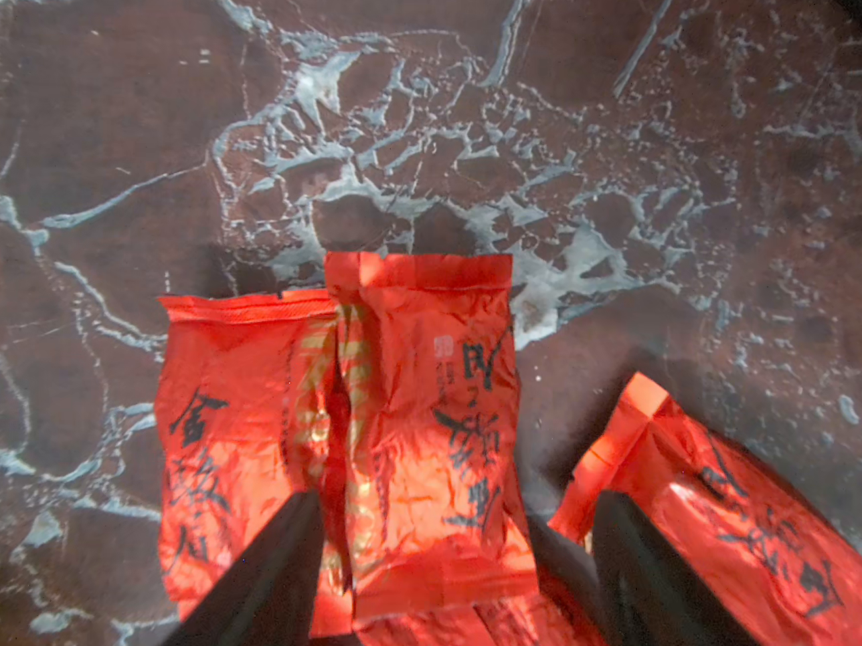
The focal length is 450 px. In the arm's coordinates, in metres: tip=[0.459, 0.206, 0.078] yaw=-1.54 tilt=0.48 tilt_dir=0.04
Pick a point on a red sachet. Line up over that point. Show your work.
Red sachet: pixel (817, 605)
Going straight down, the gripper lands at: (458, 459)
Gap right in the picture ≈ 0.102 m
Gap up in the picture ≈ -0.038 m
Picture right, in the arm's axes = (cos(yaw), sin(yaw)) = (cos(-1.54), sin(-1.54)) = (0.031, -1.000)
Picture up, in the arm's axes = (-sin(yaw), cos(yaw)) = (1.000, 0.031)
Move = gap right * picture right + gap up * picture up = 0.102 * (0.031, -1.000) + (-0.038) * (1.000, 0.031) = (-0.035, -0.103) m
Goal = tip + move = (0.459, 0.206) + (-0.035, -0.103) = (0.424, 0.103) m
Length of the move = sqrt((-0.035)^2 + (-0.103)^2) = 0.109 m
Lined up to begin with (within 0.02 m)? 0.109 >= 0.02, so no
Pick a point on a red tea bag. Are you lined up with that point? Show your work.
Red tea bag: pixel (438, 541)
Going straight down, the gripper lands at: (458, 459)
Gap right in the picture ≈ -0.005 m
Gap up in the picture ≈ -0.023 m
Picture right, in the arm's axes = (cos(yaw), sin(yaw)) = (cos(-1.54), sin(-1.54)) = (0.031, -1.000)
Picture up, in the arm's axes = (-sin(yaw), cos(yaw)) = (1.000, 0.031)
Move = gap right * picture right + gap up * picture up = -0.005 * (0.031, -1.000) + (-0.023) * (1.000, 0.031) = (-0.023, 0.004) m
Goal = tip + move = (0.459, 0.206) + (-0.023, 0.004) = (0.436, 0.210) m
Length of the move = sqrt((-0.023)^2 + 0.004^2) = 0.023 m
Lined up (within 0.02 m)? 0.023 >= 0.02, so no
